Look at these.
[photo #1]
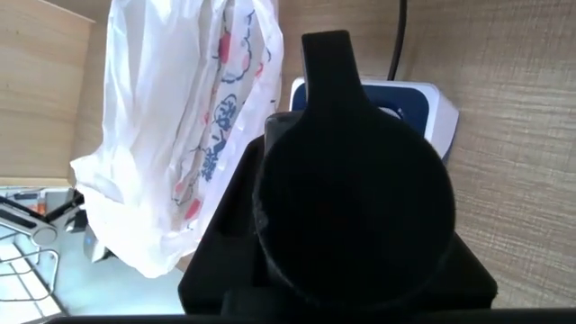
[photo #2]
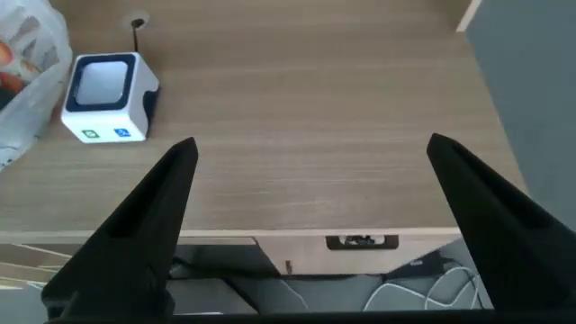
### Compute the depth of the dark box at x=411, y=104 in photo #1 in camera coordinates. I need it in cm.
15.2 cm

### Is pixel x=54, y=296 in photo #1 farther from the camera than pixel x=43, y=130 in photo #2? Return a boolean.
true

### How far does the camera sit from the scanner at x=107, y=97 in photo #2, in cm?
39.0 cm

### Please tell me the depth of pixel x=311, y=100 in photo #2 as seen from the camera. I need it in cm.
44.8 cm

